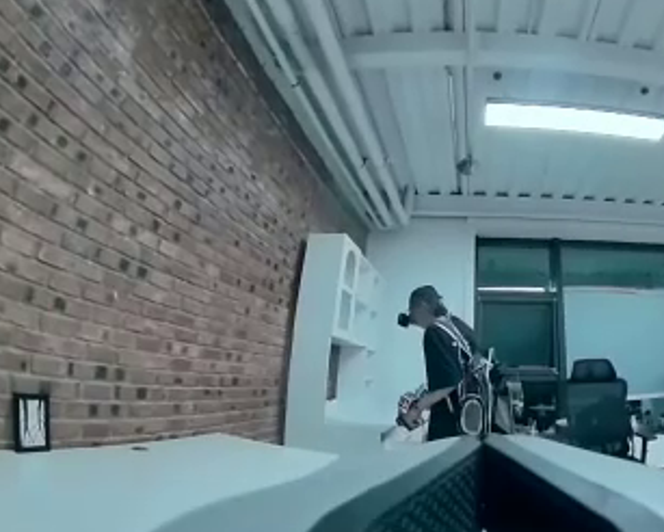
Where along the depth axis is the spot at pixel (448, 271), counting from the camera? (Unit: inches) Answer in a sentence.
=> Relative to the camera, the spot at pixel (448, 271) sits at a depth of 119.4 inches.
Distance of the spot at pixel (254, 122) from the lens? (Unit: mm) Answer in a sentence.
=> Relative to the camera, the spot at pixel (254, 122) sits at a depth of 1801 millimeters.
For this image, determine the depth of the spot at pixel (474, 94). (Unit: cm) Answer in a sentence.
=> The camera sees the spot at pixel (474, 94) at a depth of 198.4 centimeters.
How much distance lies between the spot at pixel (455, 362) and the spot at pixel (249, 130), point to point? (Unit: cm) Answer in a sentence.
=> The vector from the spot at pixel (455, 362) to the spot at pixel (249, 130) has a length of 156.5 centimeters.
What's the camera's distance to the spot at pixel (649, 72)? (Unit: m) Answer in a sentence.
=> The spot at pixel (649, 72) sits 1.093 meters from the camera.
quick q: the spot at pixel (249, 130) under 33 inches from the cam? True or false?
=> false
